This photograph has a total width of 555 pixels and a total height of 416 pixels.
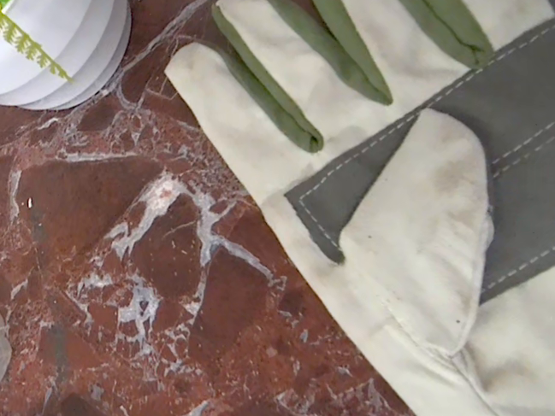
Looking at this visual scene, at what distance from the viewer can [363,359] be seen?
0.278 metres

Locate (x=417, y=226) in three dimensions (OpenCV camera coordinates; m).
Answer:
(0.049, 0.006, 0.266)

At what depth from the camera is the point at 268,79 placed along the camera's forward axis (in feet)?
0.967

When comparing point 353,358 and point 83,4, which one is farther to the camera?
point 353,358

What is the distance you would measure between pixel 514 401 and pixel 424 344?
3.2 cm

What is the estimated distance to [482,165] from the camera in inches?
10.49

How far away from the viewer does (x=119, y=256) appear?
0.308m

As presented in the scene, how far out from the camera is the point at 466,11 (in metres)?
0.283

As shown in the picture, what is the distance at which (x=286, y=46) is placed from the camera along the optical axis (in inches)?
11.57

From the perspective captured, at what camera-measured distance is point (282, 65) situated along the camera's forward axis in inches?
11.56

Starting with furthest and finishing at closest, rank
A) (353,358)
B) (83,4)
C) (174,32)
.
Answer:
(174,32) > (353,358) > (83,4)

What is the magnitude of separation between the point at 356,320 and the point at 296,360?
0.033 meters

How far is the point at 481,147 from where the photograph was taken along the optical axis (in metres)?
0.268

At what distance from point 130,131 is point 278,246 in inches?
3.95

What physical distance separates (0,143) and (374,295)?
0.759ft

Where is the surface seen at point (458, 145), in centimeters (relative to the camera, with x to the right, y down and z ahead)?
(6.5, -2.4, 26.9)

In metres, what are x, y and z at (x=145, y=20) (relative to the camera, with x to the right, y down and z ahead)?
(-0.075, -0.103, 0.332)

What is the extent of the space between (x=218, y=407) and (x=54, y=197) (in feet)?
0.461

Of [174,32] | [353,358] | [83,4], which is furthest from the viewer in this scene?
[174,32]

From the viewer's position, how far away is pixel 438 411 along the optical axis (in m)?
0.261

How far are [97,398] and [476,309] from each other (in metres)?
0.174

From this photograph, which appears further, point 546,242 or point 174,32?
point 174,32
